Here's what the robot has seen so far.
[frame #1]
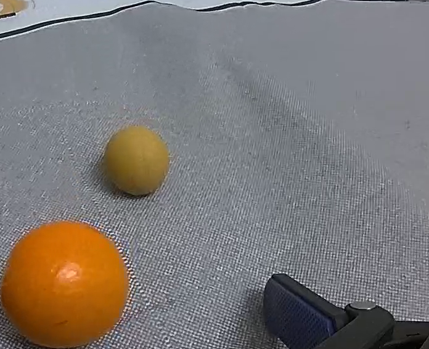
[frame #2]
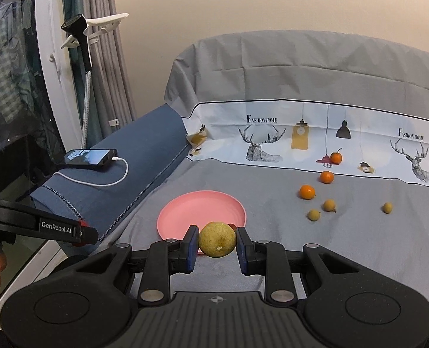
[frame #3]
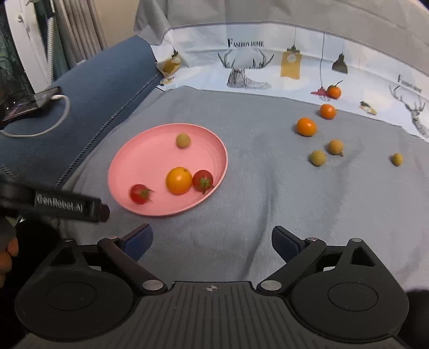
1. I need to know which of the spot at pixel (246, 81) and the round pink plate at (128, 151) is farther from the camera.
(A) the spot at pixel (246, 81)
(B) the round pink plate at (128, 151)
A
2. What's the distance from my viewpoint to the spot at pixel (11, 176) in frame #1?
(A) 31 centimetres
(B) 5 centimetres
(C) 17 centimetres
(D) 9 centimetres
C
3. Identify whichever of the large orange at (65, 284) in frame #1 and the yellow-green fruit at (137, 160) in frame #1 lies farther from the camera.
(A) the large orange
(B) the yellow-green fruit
B
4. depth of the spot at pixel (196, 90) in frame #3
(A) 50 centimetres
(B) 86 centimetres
A
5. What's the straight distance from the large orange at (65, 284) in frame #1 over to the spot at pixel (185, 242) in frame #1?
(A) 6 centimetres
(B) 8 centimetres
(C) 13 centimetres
A
